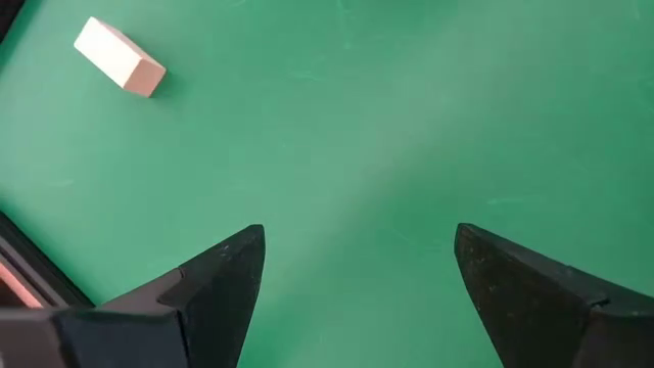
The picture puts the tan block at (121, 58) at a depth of 25.3 cm.
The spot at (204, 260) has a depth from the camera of 7.9 cm.
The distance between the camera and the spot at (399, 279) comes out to 23.8 cm.
